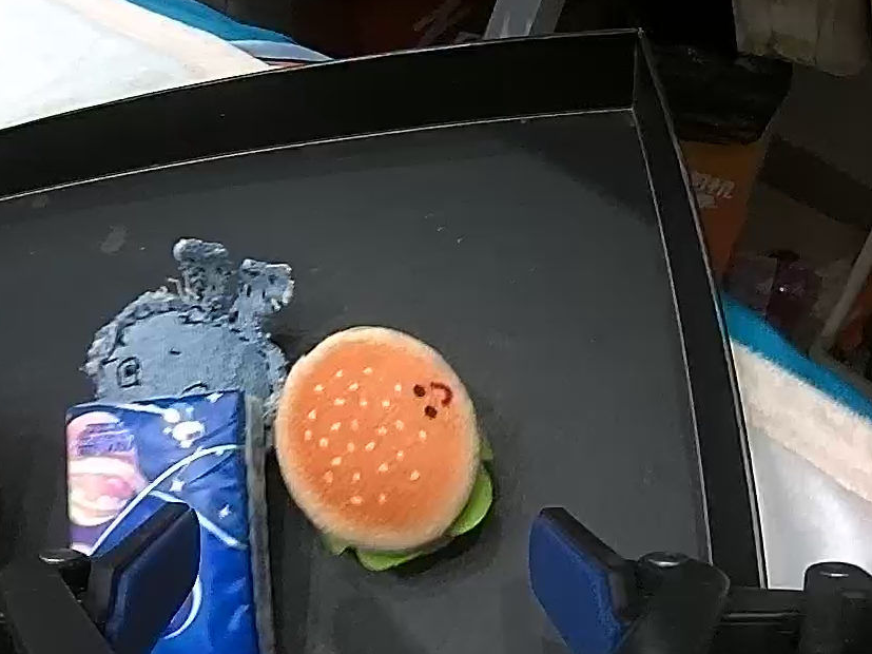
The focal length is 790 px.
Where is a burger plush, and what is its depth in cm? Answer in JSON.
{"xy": [380, 441], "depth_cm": 18.2}
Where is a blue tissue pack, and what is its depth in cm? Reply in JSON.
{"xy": [227, 552], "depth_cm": 18.0}
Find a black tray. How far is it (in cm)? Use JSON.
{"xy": [554, 184], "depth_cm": 24.4}
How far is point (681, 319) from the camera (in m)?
0.21
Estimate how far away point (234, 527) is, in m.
0.18
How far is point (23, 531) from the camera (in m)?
0.22
